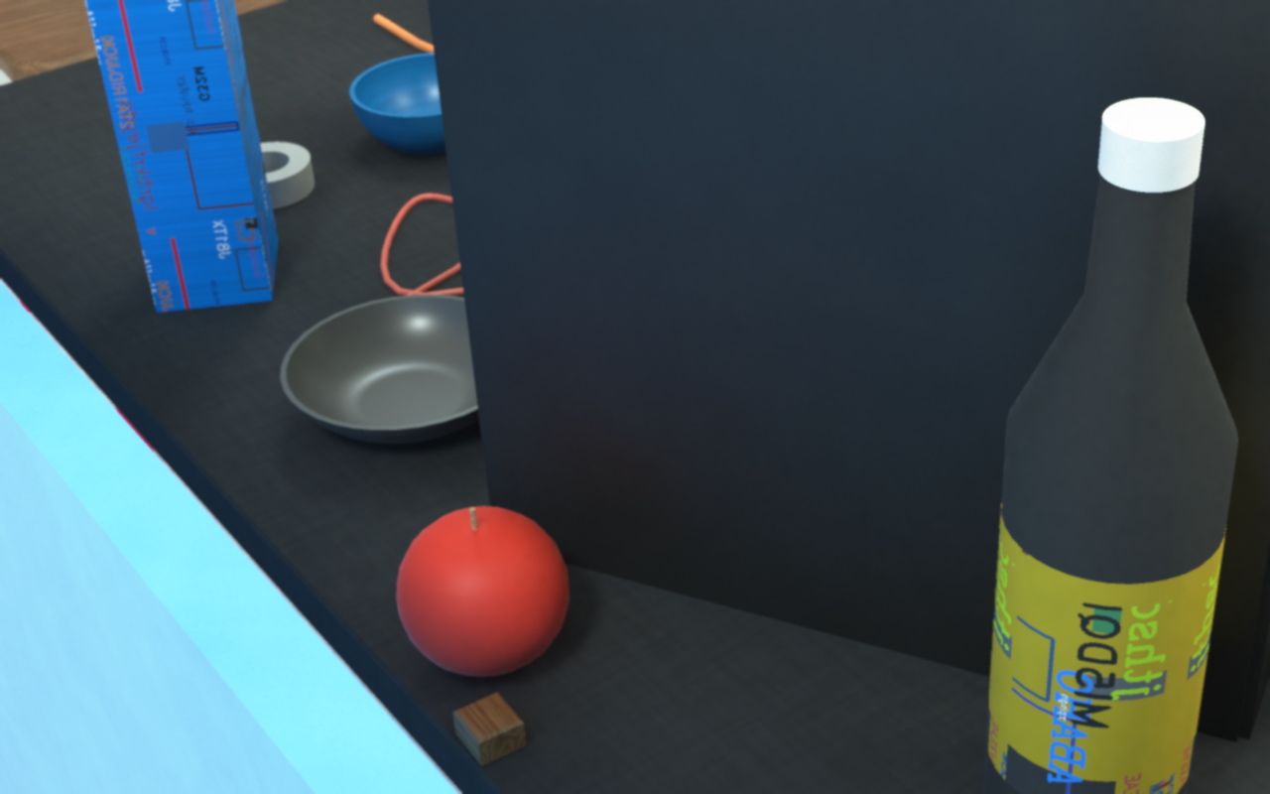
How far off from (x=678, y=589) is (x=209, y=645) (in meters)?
0.512

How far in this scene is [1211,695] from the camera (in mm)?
769

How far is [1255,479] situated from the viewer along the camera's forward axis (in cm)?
70.7

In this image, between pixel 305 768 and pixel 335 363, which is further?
pixel 335 363

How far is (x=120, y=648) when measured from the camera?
439mm

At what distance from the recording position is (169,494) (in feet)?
1.363

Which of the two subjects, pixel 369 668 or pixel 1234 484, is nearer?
pixel 1234 484

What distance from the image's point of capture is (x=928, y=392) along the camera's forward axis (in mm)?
752

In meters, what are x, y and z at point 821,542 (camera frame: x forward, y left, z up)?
(0.819, -0.080, -0.062)

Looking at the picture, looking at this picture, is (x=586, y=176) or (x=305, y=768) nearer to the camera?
(x=305, y=768)

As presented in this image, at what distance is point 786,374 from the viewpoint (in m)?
0.779

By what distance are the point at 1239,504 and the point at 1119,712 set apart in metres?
0.104

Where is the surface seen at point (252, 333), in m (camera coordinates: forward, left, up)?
(1.087, 0.218, 0.036)

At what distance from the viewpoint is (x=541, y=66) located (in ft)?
2.465

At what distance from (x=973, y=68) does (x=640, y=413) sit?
0.230 m

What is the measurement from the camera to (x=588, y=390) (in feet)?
2.730

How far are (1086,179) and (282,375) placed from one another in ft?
1.553
